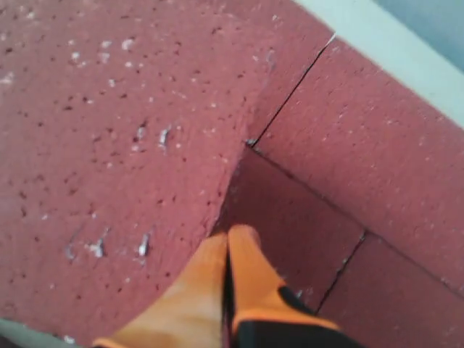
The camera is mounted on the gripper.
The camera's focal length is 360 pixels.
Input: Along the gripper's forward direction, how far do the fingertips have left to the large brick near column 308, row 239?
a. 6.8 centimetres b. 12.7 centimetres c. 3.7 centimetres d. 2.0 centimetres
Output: b
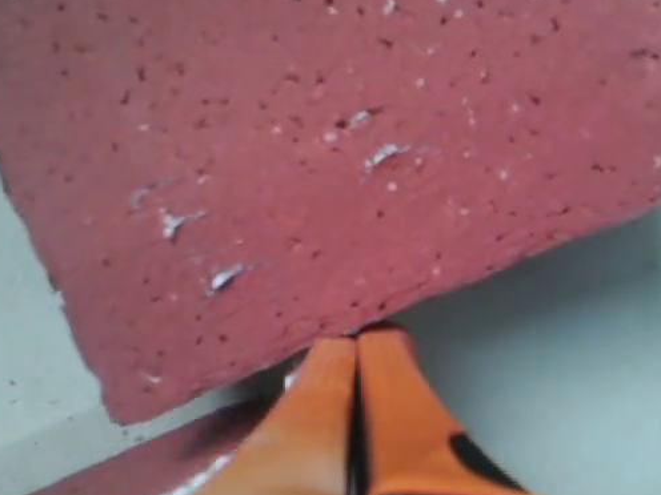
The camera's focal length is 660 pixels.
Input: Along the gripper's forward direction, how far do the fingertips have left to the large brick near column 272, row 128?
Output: 0.9 centimetres
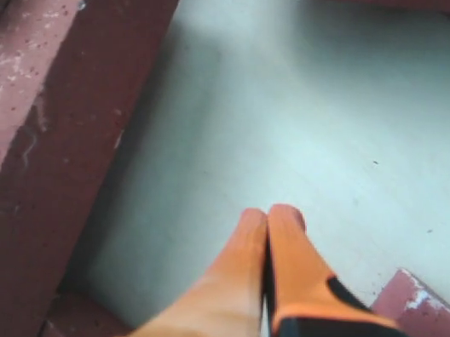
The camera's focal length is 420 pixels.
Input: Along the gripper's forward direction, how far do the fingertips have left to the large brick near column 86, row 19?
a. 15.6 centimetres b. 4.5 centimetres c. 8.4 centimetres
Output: c
